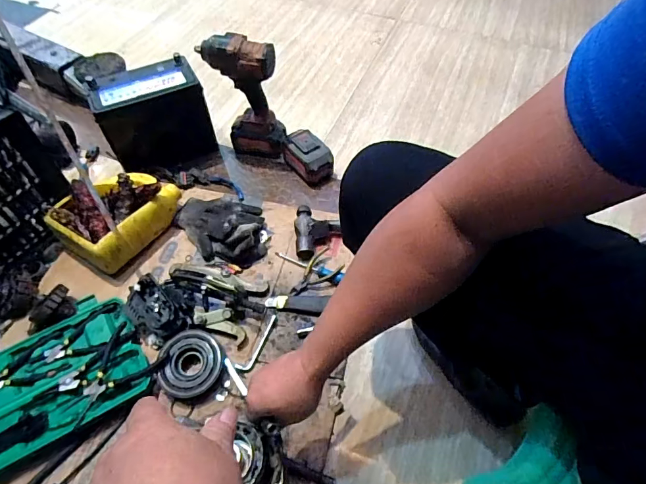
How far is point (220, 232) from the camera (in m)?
0.83
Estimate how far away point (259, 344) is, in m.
0.74
